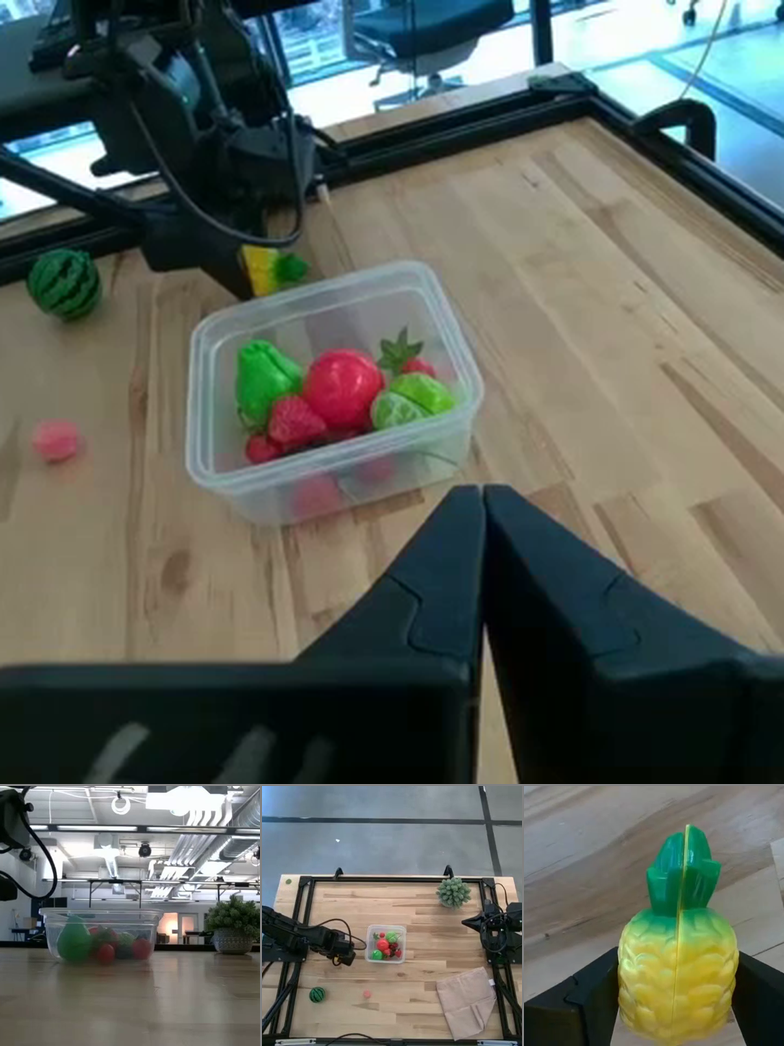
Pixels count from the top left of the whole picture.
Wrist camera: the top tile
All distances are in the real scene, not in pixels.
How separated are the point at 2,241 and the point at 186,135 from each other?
0.43 meters

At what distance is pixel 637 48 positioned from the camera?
3282mm

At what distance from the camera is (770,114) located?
8.505 feet

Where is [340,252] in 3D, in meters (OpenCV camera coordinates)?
(-0.046, -0.128, 0.646)

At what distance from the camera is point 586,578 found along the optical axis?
72 millimetres

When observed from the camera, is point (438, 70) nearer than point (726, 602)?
No

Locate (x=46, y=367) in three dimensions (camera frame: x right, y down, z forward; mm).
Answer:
(-289, -21, 599)

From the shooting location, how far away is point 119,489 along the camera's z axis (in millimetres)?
474

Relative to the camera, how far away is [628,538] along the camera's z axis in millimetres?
372

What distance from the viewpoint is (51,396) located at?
563 millimetres

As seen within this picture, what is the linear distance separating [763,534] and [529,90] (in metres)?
0.63

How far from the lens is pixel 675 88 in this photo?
2.90 meters

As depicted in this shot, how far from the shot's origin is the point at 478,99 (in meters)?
0.85

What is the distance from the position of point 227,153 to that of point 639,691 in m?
0.51

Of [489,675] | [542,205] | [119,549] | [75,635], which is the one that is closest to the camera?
[489,675]

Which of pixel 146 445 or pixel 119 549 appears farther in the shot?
pixel 146 445

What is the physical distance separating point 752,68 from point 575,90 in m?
2.71
